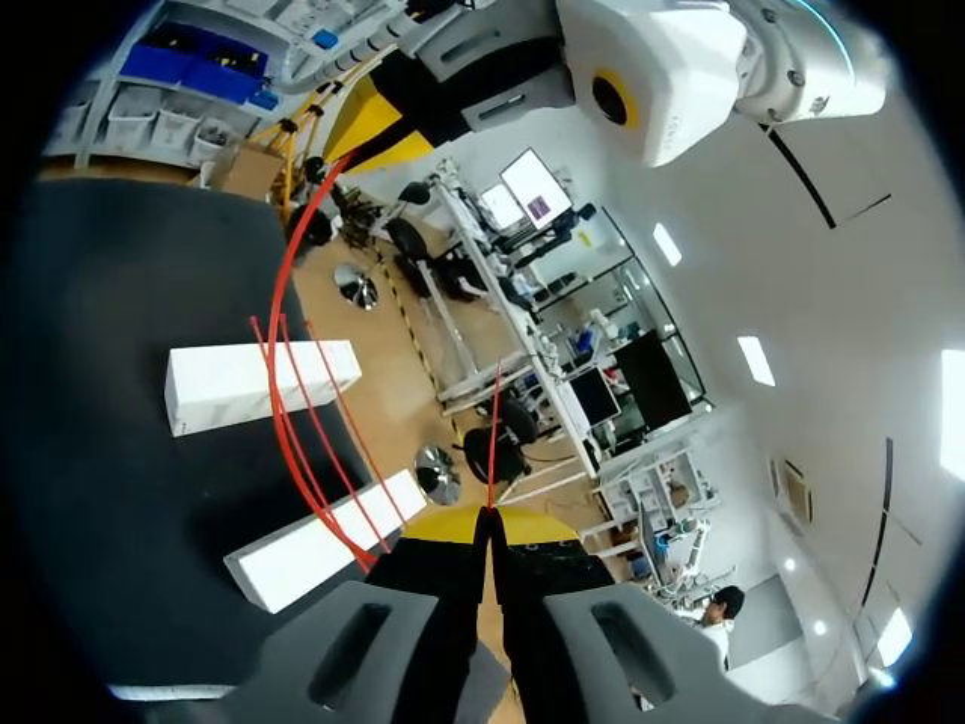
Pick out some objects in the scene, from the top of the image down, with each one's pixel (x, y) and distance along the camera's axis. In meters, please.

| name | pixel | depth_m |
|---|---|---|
| computer monitor | [529, 181] | 2.109 |
| computer monitor | [505, 213] | 2.280 |
| computer monitor | [597, 401] | 2.014 |
| white workbench | [567, 411] | 1.859 |
| white rectangular box | [284, 566] | 0.214 |

